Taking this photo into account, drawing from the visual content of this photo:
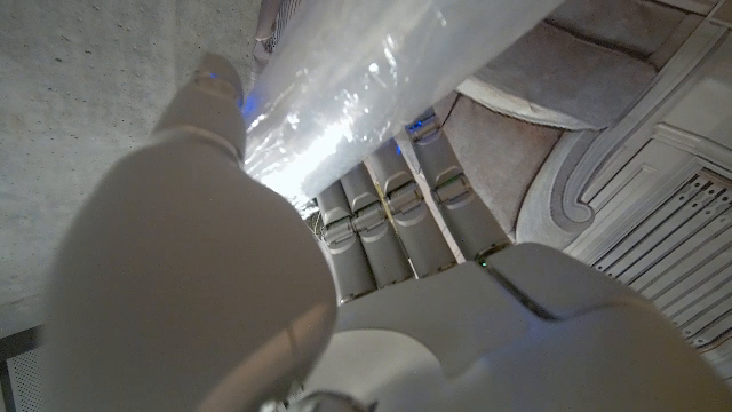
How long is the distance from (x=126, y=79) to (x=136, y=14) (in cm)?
15.4

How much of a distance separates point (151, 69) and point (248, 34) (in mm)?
285

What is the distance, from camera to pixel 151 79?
2.331 ft

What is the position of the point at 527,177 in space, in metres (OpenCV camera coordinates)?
(0.264, -0.052, 0.404)

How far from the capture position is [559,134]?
0.370 meters

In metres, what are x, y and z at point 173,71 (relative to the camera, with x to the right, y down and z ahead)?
(-0.541, -0.375, 0.731)

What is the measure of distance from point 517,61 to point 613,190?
8.49 inches

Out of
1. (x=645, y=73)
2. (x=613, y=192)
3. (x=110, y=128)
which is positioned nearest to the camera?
(x=645, y=73)

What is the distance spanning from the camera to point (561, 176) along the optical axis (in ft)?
1.248

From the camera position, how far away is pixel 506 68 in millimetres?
389

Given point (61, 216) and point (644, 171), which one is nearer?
point (644, 171)

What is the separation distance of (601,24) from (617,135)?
5.21 inches

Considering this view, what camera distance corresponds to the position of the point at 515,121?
39.5 cm

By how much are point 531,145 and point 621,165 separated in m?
0.107

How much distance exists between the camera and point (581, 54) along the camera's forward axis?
341 mm

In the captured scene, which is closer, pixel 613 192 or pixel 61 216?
pixel 613 192

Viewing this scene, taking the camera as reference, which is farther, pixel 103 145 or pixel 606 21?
pixel 103 145

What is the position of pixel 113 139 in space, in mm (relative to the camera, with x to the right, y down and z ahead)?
(-722, -200, 742)

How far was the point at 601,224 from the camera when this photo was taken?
366 millimetres

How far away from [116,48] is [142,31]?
73 millimetres

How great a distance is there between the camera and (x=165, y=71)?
0.718m

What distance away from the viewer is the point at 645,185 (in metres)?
0.332

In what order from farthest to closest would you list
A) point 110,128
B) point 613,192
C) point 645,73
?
point 110,128
point 613,192
point 645,73
